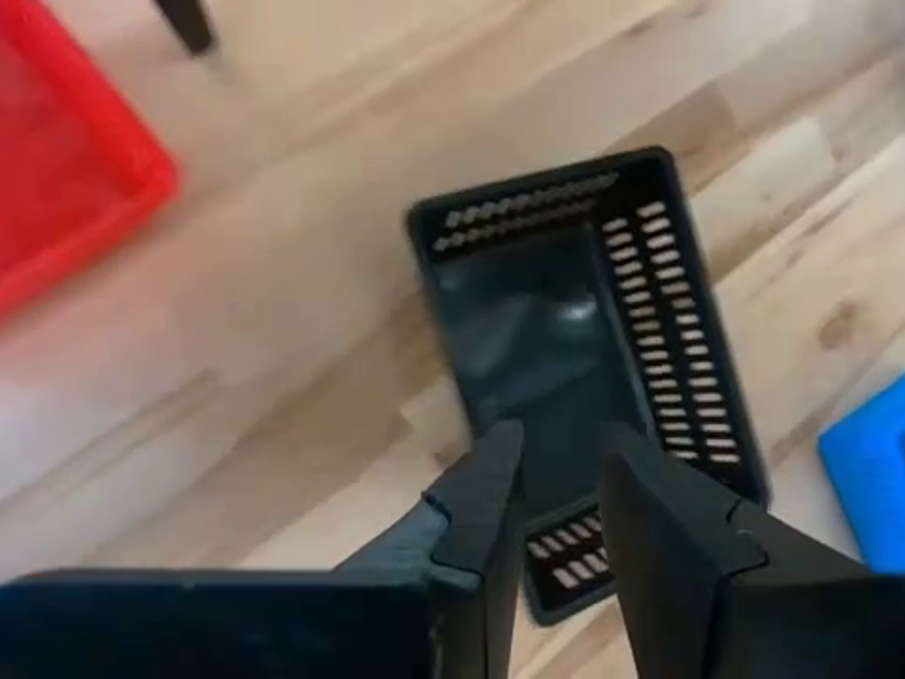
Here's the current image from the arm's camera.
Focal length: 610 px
How far must you still advance to be level with the black leg seen at column 195, row 38 in cm?
It's 16.2 centimetres.

For the TCP to reach the red basket seen at column 40, row 166, what translation is needed in the TCP frame in cm?
The fingertips need to go 18.2 centimetres to the left, 4.1 centimetres up and 12.9 centimetres forward.

What's the fingertip-to-target distance if the target is the black basket seen at column 559, row 248 in cm?
18.8 centimetres away.

What left-right and up-down translation of the end effector aligns it with the black leg seen at column 195, row 38, leaving depth alone in cm?
Move the gripper 13.4 centimetres to the left and 8.7 centimetres up.

